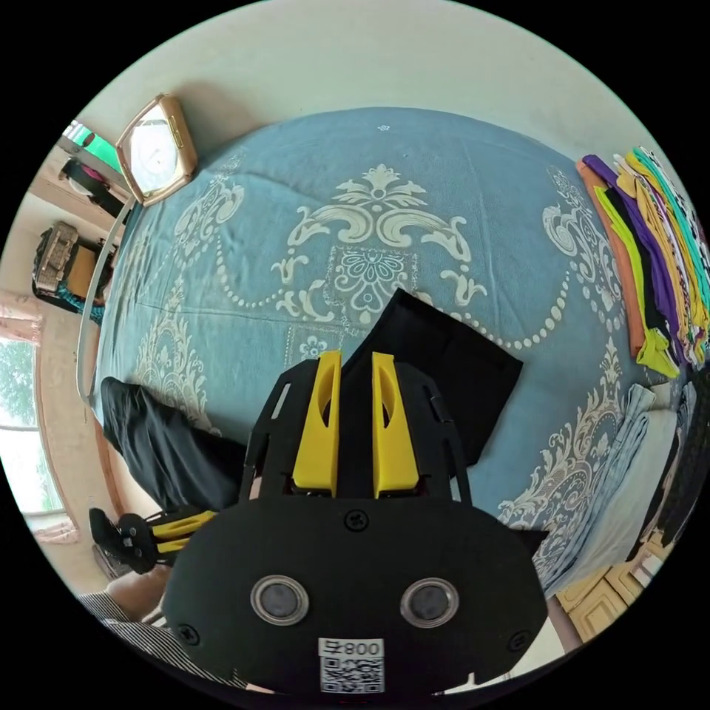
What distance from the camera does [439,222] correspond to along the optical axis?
214 millimetres

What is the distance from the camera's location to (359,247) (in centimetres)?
23.0

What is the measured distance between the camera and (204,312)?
26.7 cm

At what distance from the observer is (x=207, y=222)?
28.7cm

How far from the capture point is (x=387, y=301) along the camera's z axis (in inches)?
8.67

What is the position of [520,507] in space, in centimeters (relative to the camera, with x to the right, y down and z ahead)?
(20.3, 18.4, 17.1)

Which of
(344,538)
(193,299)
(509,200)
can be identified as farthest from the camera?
(193,299)

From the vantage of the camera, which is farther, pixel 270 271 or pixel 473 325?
pixel 270 271

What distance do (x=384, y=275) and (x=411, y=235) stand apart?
6.5 centimetres

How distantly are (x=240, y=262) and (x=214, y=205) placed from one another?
0.208 metres

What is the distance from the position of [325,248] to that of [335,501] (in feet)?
0.859

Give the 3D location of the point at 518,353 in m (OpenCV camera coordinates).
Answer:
(0.179, -0.009, 0.191)

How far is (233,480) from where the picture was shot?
21.9 centimetres

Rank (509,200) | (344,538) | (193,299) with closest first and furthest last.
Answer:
(344,538), (509,200), (193,299)

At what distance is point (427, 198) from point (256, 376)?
322mm

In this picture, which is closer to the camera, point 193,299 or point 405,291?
point 405,291

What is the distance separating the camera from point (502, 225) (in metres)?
0.199

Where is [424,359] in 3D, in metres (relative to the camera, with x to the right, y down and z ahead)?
(0.069, -0.002, 0.208)

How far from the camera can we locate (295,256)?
0.243m

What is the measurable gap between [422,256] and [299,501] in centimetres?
25.0

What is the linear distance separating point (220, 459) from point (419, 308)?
0.313 m

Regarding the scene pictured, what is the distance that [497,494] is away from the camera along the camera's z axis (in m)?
0.180
